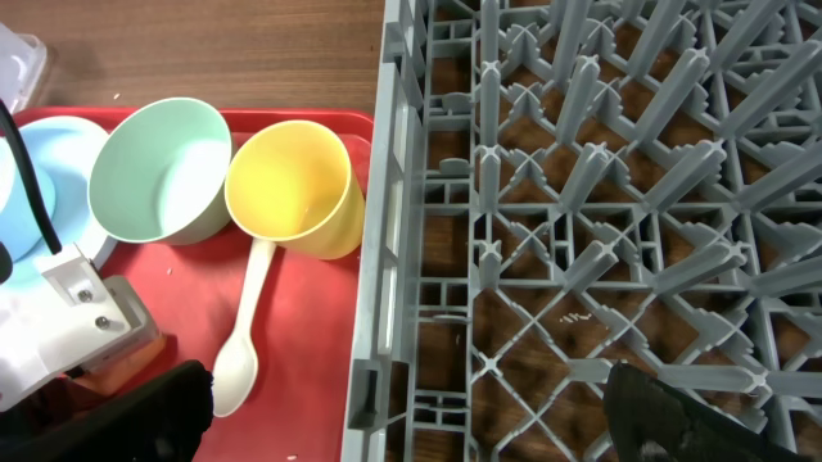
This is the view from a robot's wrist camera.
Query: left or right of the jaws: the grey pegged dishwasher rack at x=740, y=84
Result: right
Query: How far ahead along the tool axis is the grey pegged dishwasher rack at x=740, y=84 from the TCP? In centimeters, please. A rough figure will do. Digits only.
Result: 23
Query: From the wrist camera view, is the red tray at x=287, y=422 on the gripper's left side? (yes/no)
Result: yes
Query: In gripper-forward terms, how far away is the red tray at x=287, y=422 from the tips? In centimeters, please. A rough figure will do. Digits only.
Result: 13
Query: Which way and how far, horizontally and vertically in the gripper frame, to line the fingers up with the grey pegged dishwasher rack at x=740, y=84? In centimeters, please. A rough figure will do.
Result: 23 to the right; 4 up
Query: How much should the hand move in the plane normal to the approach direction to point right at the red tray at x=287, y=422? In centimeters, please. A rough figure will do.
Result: 8 to the left; 16 down
